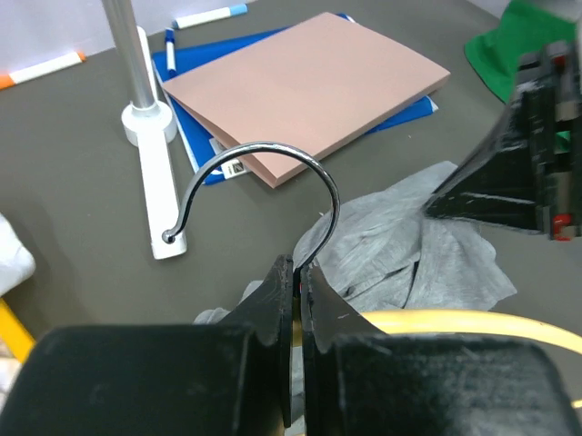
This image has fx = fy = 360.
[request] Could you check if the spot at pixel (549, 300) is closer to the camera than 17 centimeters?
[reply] No
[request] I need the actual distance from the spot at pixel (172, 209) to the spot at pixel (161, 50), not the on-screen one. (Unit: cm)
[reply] 29.2
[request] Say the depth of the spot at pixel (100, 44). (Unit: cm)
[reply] 50.3
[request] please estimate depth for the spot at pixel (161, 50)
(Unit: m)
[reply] 0.512
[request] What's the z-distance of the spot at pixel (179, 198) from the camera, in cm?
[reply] 38.3
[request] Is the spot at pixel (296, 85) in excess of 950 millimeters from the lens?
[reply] No
